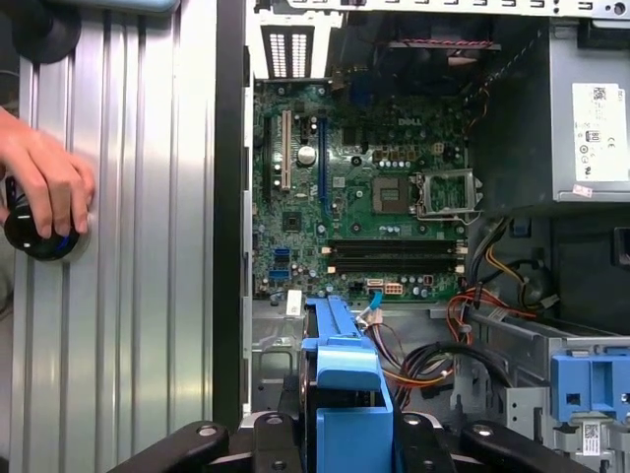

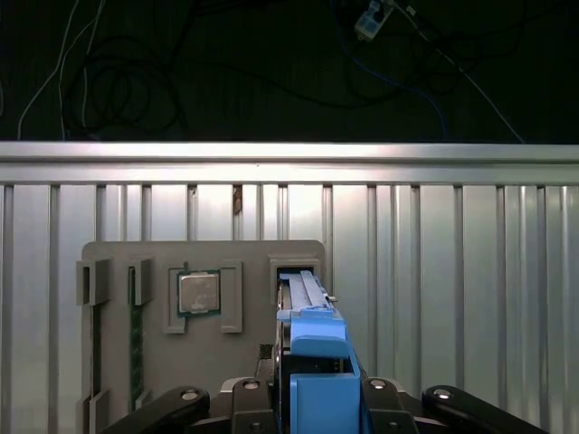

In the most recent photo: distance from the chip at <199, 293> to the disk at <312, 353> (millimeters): 198
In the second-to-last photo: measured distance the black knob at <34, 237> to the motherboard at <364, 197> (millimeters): 346
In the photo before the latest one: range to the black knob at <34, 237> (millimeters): 390
